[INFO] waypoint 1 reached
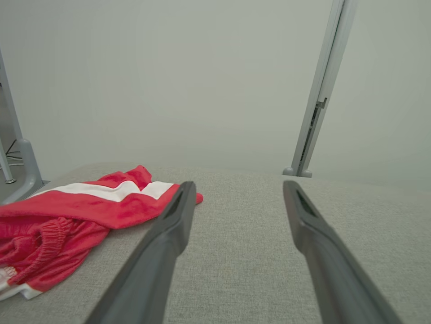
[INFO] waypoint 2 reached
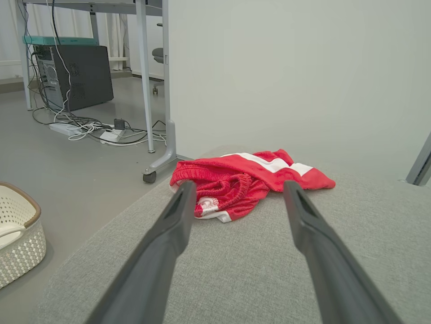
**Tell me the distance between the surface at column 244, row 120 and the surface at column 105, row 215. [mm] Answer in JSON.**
{"value_mm": 638}

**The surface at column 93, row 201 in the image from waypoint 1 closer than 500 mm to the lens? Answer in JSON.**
{"value": true}

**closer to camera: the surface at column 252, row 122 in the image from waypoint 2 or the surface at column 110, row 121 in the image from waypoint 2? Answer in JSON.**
{"value": "surface at column 252, row 122 in the image from waypoint 2"}

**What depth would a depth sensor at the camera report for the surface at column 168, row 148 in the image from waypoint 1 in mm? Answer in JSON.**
{"value_mm": 800}

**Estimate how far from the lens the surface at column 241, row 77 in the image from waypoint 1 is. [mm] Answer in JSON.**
{"value_mm": 682}

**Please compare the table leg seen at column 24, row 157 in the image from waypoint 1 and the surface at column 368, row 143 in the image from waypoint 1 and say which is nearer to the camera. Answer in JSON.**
{"value": "surface at column 368, row 143 in the image from waypoint 1"}

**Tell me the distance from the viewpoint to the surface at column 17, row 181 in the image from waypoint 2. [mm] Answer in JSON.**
{"value_mm": 1022}

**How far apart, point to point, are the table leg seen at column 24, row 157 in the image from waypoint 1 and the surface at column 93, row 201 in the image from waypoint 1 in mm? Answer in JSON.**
{"value_mm": 797}

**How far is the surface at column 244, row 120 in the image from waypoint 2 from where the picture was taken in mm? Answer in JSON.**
{"value_mm": 867}

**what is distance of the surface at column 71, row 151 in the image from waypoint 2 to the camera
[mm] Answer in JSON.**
{"value_mm": 1293}

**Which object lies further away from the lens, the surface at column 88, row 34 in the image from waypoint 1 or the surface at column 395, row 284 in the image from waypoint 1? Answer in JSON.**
{"value": "surface at column 88, row 34 in the image from waypoint 1"}

